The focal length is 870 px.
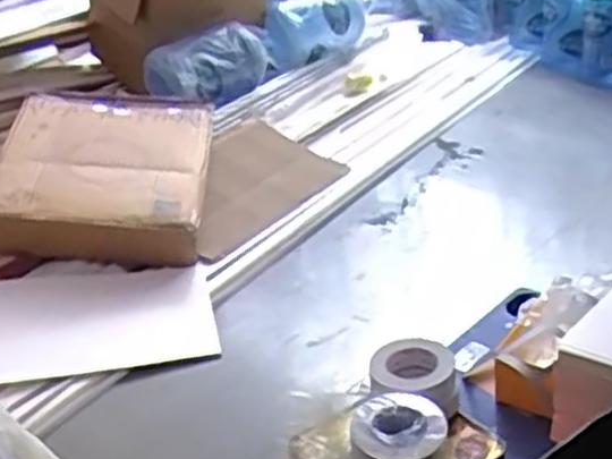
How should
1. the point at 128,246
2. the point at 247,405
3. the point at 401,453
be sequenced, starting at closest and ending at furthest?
the point at 401,453, the point at 247,405, the point at 128,246

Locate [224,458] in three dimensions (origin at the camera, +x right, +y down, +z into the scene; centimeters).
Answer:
(-17.3, 49.0, 186.0)

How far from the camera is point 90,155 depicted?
253.5cm

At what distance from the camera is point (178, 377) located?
81.67 inches

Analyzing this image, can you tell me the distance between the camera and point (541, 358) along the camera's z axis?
1.55 metres

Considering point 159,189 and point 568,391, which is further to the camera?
point 159,189

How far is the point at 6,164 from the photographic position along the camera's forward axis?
8.313 ft

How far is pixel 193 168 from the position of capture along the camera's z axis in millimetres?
2487

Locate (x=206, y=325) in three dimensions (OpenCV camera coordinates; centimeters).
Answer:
(-25.2, 24.6, 223.4)

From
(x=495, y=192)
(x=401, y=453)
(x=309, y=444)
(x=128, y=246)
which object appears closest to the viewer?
(x=401, y=453)

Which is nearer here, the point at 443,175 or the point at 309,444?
the point at 309,444

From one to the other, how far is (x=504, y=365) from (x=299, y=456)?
1.508ft

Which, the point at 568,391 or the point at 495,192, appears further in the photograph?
the point at 495,192

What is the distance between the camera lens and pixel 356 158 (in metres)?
2.96

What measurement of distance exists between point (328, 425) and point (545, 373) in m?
0.43

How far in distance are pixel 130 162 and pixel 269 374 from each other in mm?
797

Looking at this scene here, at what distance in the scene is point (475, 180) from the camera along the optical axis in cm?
290.8

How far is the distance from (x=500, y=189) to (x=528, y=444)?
141.4 cm

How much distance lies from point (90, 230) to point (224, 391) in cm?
62.0

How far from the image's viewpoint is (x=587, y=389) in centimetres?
131.4

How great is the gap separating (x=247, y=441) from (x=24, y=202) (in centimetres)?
93.6

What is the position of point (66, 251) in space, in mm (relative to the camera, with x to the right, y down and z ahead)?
(-631, 58, 2351)

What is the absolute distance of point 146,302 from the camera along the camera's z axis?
90.82 inches
